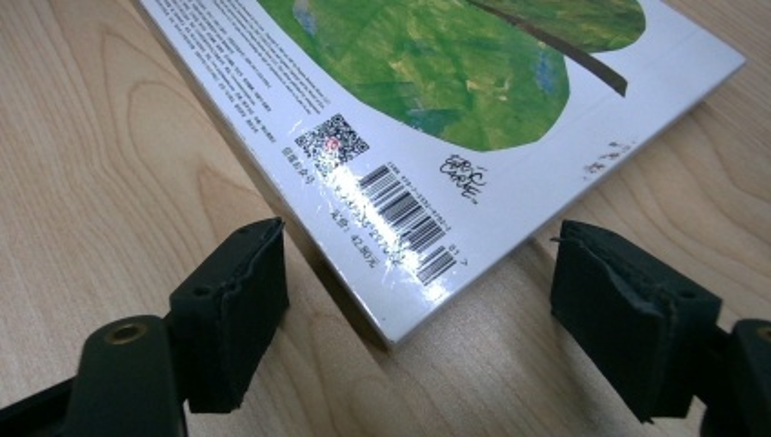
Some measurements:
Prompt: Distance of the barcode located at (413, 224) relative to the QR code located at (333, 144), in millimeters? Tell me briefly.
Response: Somewhere around 28 mm.

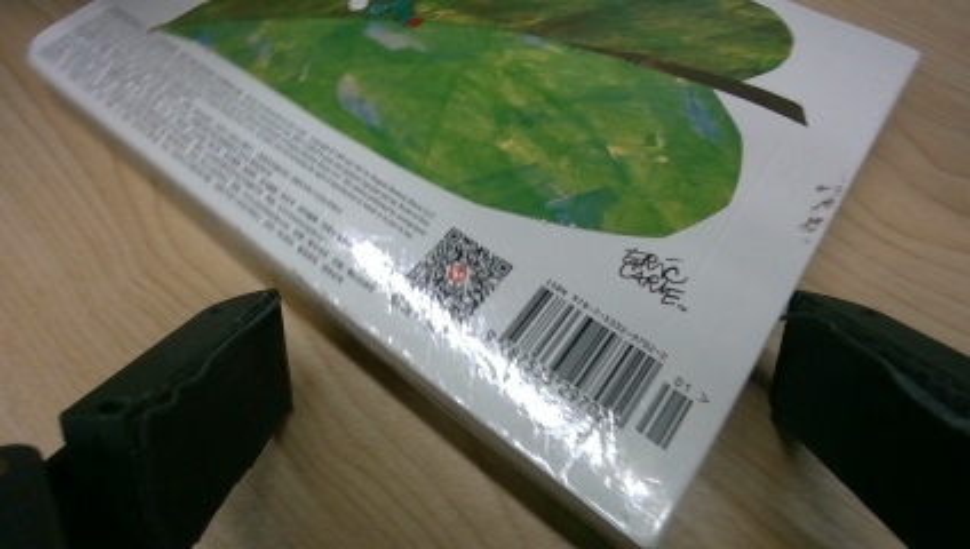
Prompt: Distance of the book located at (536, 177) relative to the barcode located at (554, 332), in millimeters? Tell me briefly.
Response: Somewhere around 30 mm.

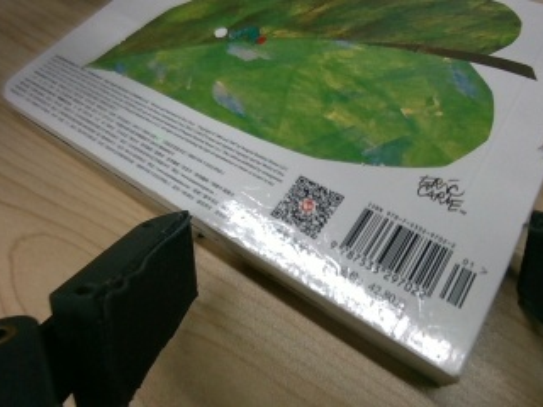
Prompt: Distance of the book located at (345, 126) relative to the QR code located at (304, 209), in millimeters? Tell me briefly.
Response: Somewhere around 32 mm.

